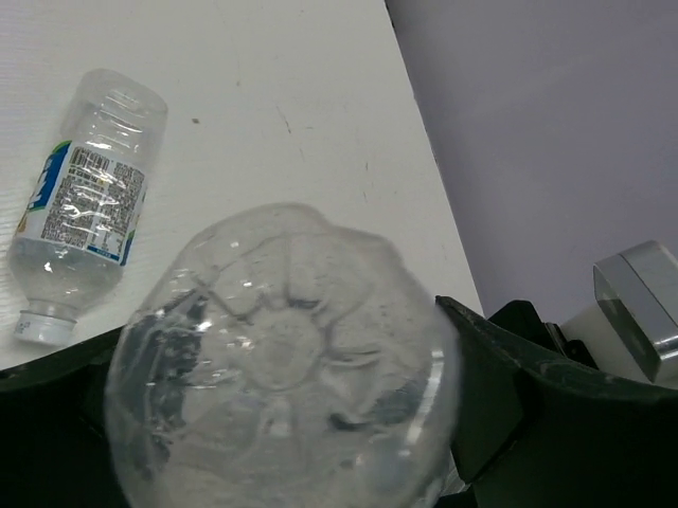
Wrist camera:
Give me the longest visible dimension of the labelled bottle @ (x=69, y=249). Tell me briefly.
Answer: Roughly 0.190 m at its longest.
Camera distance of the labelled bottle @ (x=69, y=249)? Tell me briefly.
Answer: Estimated at 0.256 m.
